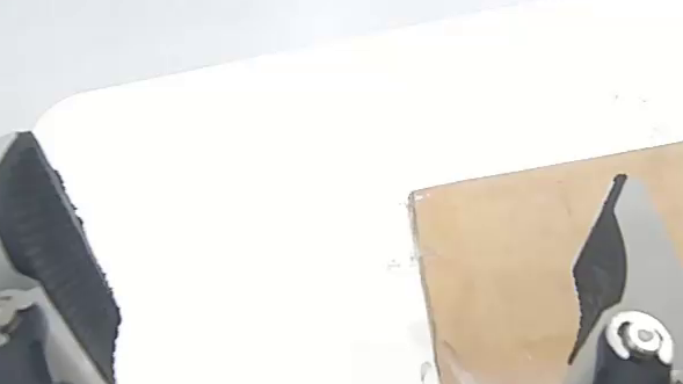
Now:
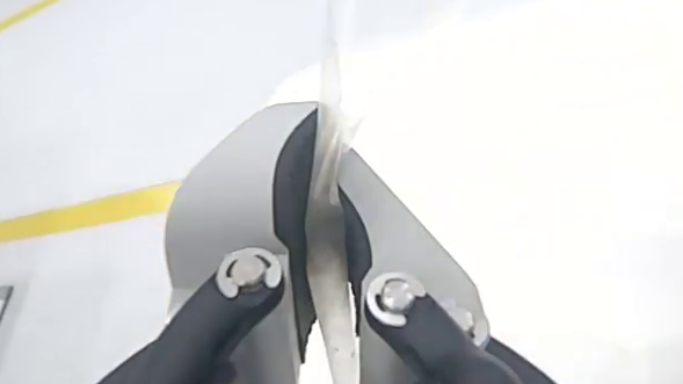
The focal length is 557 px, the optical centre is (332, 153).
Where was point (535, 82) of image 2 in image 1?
[280, 117]
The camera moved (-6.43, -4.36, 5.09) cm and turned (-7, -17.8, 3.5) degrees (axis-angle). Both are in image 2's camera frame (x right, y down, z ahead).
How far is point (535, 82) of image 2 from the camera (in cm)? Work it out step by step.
Match in image 1: (280, 117)
Lens distortion: small
Without the rotation = (280, 117) rotated by (7, 17.8, -3.5) degrees = (451, 44)
Shift in x = 451 - 535 = -84 px
Pixels from centre = 451 - 332 = 119 px
Depth = (focal length * move right - pixels from centre * move ahead) / shift = (557 * (-6.43) - 119 * 5.09) / (-84) = (-3581.51 - 605.71) / (-84) = -4187.22 / (-84) = 49.8 cm
